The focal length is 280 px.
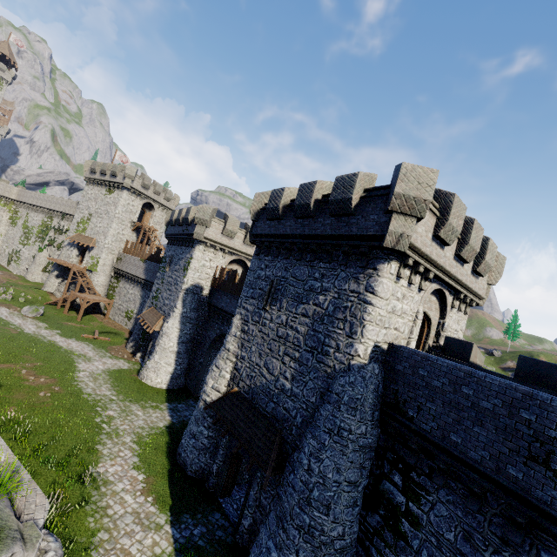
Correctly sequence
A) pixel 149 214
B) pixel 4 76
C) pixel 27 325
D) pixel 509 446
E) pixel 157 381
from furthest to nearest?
pixel 4 76 → pixel 149 214 → pixel 27 325 → pixel 157 381 → pixel 509 446

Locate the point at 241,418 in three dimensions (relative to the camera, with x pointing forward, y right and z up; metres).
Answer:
(13.94, -1.85, -6.99)

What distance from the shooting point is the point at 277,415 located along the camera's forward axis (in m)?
13.0

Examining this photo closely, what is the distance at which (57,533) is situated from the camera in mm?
10398

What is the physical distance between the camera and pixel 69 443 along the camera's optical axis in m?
15.2

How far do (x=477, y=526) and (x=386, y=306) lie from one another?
6880mm

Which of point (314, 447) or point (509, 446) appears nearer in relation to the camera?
point (509, 446)

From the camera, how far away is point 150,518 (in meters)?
12.2

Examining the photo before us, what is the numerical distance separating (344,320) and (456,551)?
24.8ft

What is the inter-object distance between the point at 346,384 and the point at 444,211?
8.05 metres

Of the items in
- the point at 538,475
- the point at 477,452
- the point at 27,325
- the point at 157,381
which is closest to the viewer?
the point at 538,475

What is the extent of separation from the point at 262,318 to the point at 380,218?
833 cm

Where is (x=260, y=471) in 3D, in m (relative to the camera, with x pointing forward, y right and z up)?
(12.74, -0.82, -8.82)

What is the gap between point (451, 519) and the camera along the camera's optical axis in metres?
8.50

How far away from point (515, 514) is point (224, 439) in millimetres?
12362

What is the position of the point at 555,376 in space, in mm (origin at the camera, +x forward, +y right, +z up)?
(10172, 10124, -3576)

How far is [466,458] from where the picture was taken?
26.8ft

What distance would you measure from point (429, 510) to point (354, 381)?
4.42 metres

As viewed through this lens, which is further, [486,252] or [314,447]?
[486,252]

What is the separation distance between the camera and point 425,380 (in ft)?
32.3

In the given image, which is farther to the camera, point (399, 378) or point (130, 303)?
point (130, 303)

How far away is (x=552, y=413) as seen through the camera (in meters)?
6.98

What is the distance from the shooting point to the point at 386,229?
10656 millimetres
